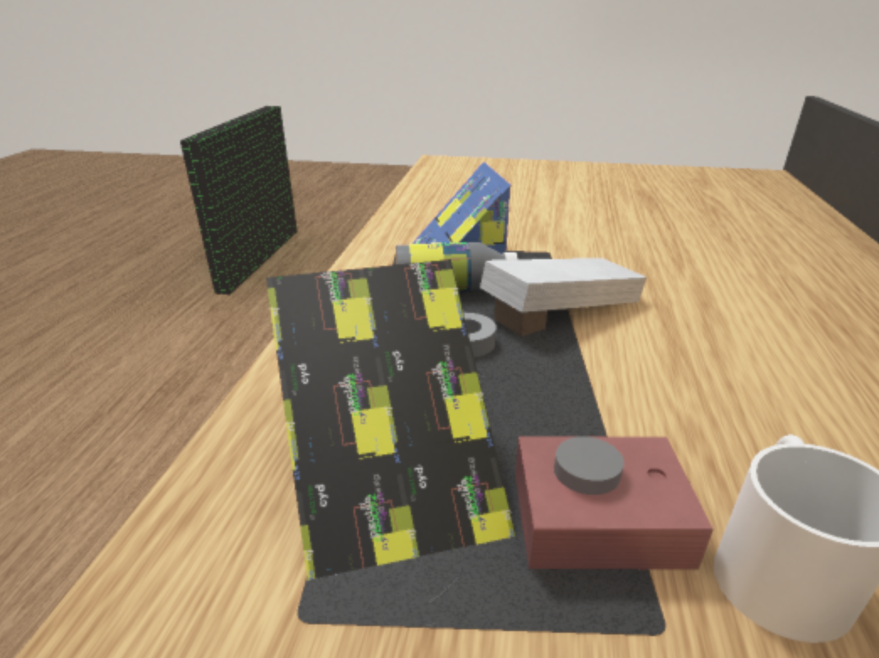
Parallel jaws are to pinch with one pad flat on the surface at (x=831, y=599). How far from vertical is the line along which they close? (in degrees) 90°
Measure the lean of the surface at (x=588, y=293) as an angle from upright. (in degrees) 0°
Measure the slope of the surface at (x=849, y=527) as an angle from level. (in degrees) 90°
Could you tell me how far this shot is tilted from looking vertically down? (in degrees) 62°
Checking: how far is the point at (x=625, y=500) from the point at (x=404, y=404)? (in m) 0.156 metres
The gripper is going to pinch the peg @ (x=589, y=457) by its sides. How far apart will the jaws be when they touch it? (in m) 0.043 metres
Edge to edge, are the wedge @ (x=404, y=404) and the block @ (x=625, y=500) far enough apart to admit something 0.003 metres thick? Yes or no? yes
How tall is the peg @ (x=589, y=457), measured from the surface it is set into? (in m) 0.012 metres
